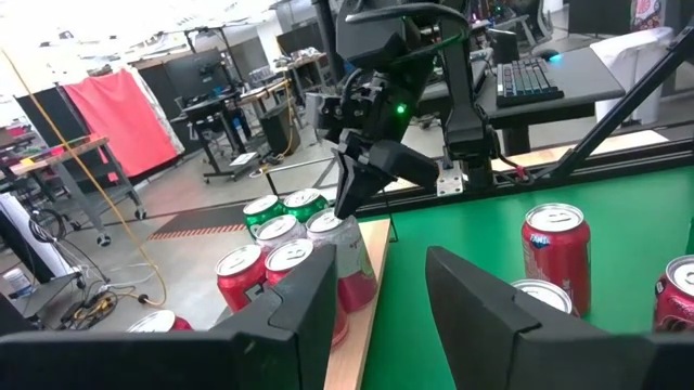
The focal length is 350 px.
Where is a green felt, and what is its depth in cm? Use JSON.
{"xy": [637, 207], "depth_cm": 53.0}
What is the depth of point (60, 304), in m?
2.615
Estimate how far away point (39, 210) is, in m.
2.778
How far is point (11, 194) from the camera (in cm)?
261.1
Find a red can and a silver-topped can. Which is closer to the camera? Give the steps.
Red can: at (555, 226), depth ≈ 35.6 cm
Silver-topped can: at (283, 229), depth ≈ 43.2 cm
Compare the depths: 35.6 < 43.2
Answer: red can
